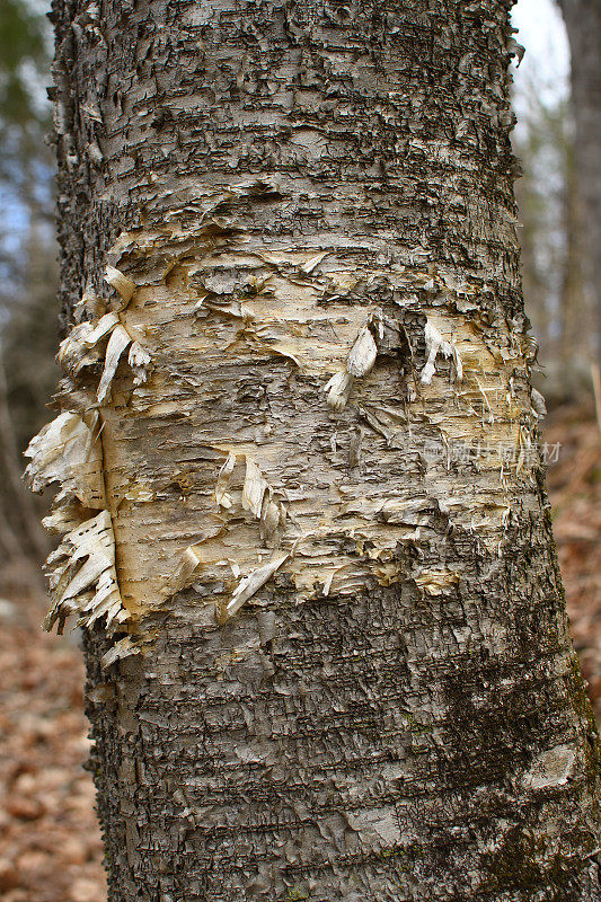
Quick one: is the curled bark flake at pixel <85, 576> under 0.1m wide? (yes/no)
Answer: yes
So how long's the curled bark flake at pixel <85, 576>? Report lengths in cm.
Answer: close to 7.5cm
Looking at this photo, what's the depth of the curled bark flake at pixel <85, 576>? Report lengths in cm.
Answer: Its depth is about 54.8cm.
